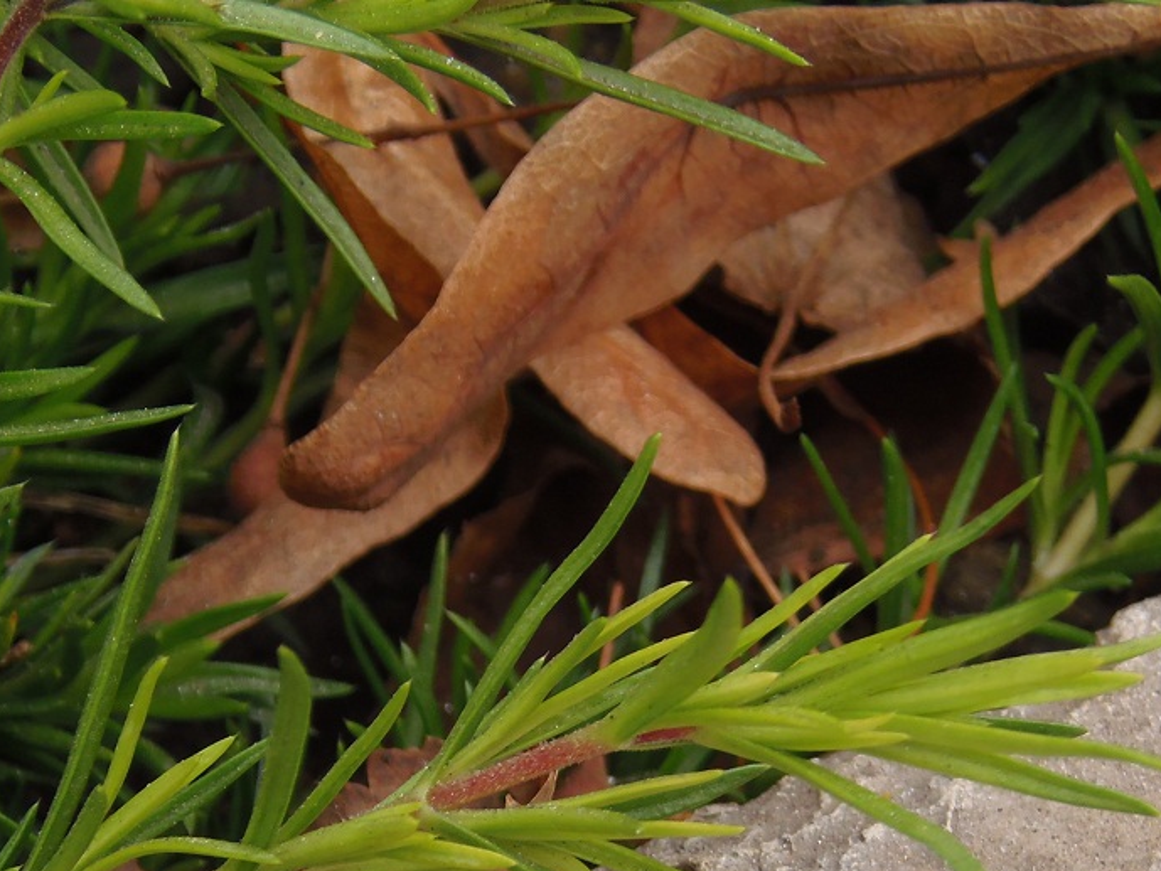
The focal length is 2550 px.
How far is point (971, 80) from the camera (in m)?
0.21
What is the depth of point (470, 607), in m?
0.23
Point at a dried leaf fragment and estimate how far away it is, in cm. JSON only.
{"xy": [440, 233], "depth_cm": 21.5}
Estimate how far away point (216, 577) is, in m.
0.22
